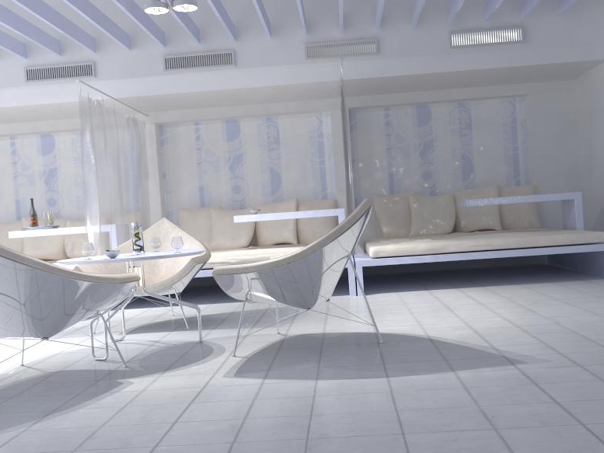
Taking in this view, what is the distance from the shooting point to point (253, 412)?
7.97 ft

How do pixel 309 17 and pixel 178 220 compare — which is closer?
pixel 309 17

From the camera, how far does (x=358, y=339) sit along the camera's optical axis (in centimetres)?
372

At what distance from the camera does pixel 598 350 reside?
3033mm

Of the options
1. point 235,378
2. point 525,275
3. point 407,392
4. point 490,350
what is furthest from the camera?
point 525,275

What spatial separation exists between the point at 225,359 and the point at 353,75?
403cm

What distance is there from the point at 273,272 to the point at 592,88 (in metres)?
5.15

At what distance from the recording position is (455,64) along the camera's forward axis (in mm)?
6678

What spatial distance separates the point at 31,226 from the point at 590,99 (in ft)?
19.2

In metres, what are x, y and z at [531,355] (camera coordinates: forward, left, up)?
(3.04, -1.02, -0.57)

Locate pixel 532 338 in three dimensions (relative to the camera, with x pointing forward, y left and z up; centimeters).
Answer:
(342, -115, -56)

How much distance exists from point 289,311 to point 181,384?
2.13 metres

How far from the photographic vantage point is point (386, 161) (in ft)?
26.0

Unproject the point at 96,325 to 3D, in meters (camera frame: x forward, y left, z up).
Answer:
(4.65, 1.38, -0.67)

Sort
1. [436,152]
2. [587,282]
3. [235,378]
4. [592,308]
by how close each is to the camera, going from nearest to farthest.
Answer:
[235,378] → [592,308] → [587,282] → [436,152]

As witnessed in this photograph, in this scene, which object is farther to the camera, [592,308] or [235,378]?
[592,308]

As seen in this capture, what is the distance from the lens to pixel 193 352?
3.69 m

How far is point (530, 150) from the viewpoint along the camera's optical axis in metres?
7.71

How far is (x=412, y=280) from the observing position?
6.70m

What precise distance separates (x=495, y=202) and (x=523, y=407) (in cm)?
441

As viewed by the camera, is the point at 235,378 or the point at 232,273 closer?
the point at 235,378

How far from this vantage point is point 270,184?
8.01 m

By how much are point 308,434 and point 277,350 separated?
57.4 inches
